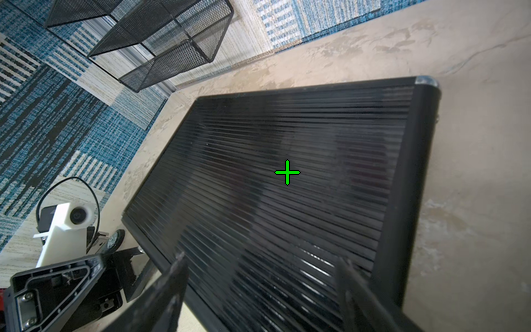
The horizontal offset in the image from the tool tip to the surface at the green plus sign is 2.1 centimetres to the right.
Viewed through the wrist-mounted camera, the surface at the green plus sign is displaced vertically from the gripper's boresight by 0.8 centimetres up.
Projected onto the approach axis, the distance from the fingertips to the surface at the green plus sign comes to 8.2 centimetres.
